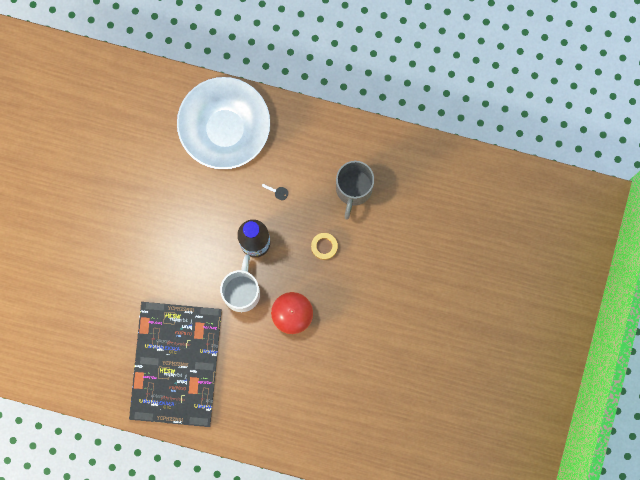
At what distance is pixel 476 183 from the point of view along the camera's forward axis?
3817 millimetres

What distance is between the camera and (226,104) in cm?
382.8

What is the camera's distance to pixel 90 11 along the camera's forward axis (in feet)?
15.497

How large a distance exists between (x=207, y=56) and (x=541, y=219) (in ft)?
4.014

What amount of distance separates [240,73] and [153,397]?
3.927 ft

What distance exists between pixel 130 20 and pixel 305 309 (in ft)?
4.213

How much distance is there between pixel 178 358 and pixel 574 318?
0.786 m

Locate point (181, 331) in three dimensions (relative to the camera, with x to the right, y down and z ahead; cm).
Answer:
(-27.3, 18.0, 377.2)

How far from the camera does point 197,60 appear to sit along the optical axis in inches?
185.43

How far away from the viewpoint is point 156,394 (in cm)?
375.9

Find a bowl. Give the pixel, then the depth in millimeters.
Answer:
(223, 123), 3827 millimeters

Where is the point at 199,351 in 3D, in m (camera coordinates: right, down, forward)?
(-0.237, 0.220, 3.768)

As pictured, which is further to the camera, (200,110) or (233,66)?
(233,66)

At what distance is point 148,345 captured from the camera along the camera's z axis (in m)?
3.769

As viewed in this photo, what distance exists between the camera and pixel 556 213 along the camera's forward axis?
381.1cm

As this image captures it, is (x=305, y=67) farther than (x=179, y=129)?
Yes

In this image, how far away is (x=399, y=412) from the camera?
3768 millimetres
